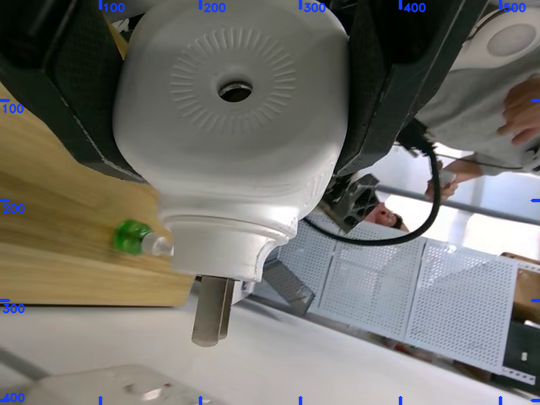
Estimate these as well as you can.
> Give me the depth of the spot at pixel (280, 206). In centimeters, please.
Around 8.0 centimetres.
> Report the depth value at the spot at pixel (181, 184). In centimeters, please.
Around 7.3 centimetres.
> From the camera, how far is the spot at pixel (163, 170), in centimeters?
Around 7.3 centimetres.
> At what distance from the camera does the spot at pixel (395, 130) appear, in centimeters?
Around 7.1 centimetres.
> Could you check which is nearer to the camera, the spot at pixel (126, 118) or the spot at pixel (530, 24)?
The spot at pixel (126, 118).
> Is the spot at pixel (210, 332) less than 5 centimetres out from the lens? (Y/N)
N.
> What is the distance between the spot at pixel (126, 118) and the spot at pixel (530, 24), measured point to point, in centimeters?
Around 39.6 centimetres.
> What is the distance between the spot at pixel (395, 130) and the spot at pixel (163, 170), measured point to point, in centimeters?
Around 5.1 centimetres.
